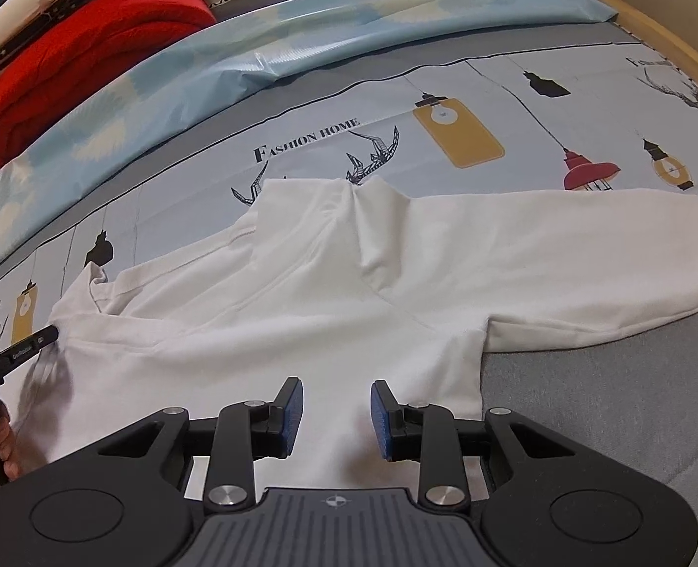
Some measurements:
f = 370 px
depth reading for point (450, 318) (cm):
26.0
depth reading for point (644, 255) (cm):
24.7
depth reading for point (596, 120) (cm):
33.7
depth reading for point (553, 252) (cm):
26.9
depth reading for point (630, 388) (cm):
20.3
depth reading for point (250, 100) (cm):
47.2
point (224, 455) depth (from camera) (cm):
6.7
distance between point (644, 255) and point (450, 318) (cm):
19.4
